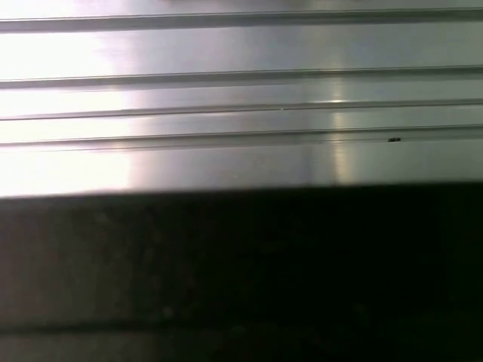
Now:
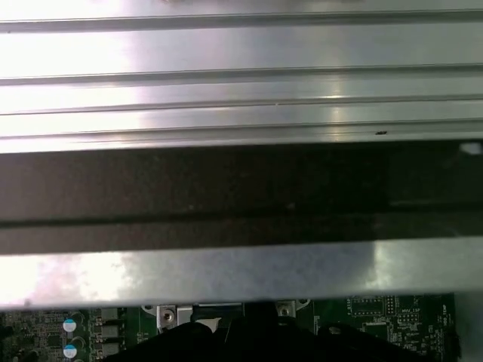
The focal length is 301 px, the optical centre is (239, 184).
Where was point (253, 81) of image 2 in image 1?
[255, 84]
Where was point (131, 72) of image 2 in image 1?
[129, 77]
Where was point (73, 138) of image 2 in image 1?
[70, 146]
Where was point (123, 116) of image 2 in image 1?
[121, 122]
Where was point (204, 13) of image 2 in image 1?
[203, 14]
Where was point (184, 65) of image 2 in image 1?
[184, 68]
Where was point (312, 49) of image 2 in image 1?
[317, 50]
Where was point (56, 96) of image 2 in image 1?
[52, 103]
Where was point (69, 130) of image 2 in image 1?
[66, 138]
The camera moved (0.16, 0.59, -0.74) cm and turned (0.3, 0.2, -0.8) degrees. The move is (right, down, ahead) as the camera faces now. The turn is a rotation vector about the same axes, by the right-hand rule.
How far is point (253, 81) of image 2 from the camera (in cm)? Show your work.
In image 1: (255, 84)
Lens distortion: small
Corrected for the turn = (255, 84) rotated by (-0.3, -0.2, 0.8) degrees = (255, 86)
Shift in y = 86 - 81 = 5 px, too small to triangulate
Depth ≈ 21.7 cm
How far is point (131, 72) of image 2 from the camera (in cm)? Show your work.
In image 1: (129, 77)
Lens distortion: small
Corrected for the turn = (129, 77) rotated by (-0.3, -0.2, 0.8) degrees = (130, 77)
Shift in y = 77 - 72 = 5 px, too small to triangulate
Depth ≈ 21.1 cm
